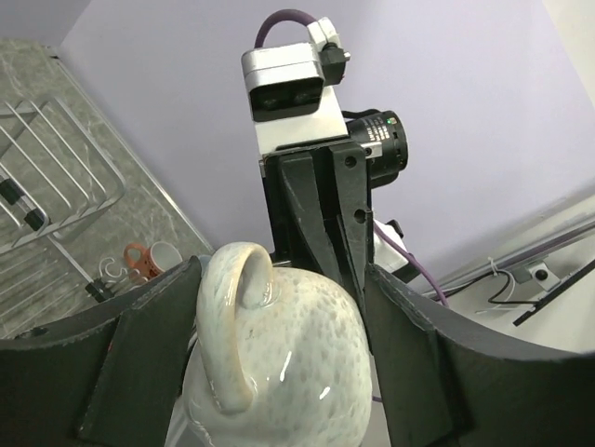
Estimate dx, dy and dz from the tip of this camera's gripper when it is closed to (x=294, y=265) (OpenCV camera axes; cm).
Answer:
(0.5, 0.9, 9.2)

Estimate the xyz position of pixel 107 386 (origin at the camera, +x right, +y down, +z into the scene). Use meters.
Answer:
(-0.040, 0.034, 0.077)

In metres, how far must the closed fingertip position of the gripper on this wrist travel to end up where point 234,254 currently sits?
0.02

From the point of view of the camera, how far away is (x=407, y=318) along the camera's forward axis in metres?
0.09

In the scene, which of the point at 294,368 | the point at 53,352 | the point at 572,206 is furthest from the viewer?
the point at 572,206

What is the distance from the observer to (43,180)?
652 mm

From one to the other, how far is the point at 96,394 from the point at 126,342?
0.01 meters

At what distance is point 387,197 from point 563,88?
16.11 inches

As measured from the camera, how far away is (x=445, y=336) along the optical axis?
0.245 ft

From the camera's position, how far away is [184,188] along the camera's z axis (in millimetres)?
950

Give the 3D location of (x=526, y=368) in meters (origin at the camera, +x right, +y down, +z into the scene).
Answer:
(0.029, 0.018, 0.045)

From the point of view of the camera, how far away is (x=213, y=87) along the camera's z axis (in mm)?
831

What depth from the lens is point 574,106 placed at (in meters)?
0.73

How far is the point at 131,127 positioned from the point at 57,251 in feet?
1.40

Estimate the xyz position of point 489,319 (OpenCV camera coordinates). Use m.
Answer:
(0.427, 0.207, 0.798)

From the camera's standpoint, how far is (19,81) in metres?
0.72

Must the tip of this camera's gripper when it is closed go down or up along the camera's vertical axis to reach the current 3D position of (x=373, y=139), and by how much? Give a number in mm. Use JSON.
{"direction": "up", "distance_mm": 92}

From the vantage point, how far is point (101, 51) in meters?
0.86

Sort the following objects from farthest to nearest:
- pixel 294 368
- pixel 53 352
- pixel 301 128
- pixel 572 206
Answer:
pixel 572 206 → pixel 301 128 → pixel 294 368 → pixel 53 352

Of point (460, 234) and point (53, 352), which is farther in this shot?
point (460, 234)

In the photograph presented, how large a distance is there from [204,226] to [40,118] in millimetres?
427

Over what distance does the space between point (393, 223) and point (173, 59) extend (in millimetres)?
631

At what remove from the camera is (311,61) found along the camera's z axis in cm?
19.2

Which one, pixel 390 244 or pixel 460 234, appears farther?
pixel 460 234

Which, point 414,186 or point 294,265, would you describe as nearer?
point 294,265

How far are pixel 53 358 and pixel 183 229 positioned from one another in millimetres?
863

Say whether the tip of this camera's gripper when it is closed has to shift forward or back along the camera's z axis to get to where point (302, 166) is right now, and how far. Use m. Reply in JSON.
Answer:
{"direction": "forward", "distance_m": 0.063}
